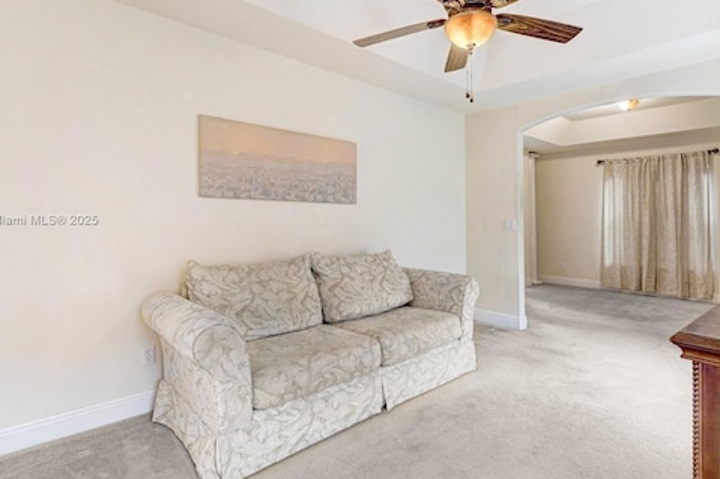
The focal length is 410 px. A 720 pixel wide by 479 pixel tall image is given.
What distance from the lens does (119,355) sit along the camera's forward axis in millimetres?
2506

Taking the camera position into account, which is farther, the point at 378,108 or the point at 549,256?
the point at 549,256

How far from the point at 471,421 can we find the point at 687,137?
564 cm

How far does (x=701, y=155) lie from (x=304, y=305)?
604cm

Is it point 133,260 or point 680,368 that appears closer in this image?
point 133,260

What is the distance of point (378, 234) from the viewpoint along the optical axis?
3794 mm

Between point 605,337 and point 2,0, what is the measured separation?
503 centimetres

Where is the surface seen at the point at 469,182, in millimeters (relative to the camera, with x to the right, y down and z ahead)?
(1295, -674, 4674)

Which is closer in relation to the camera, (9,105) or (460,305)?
(9,105)

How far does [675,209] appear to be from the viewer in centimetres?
564

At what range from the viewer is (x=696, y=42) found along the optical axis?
268 cm

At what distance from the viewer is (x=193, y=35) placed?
2.67 metres

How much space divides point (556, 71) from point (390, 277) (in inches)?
87.3

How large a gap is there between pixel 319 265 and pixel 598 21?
2.79m

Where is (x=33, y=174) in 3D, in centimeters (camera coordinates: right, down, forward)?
(-168, -34, 222)

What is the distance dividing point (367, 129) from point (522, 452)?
2.74 m

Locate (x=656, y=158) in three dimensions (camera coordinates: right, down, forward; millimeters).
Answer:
(4493, -1232, 5843)

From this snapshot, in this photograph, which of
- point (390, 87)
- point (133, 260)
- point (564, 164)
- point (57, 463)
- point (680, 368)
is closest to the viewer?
point (57, 463)

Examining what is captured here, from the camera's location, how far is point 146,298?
8.36 feet

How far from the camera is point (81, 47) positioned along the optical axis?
2314 mm

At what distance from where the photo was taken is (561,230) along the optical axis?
23.5 ft

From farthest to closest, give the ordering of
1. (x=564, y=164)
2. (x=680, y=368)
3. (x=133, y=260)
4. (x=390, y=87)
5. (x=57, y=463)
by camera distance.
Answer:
(x=564, y=164) → (x=390, y=87) → (x=680, y=368) → (x=133, y=260) → (x=57, y=463)

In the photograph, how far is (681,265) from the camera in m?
5.60
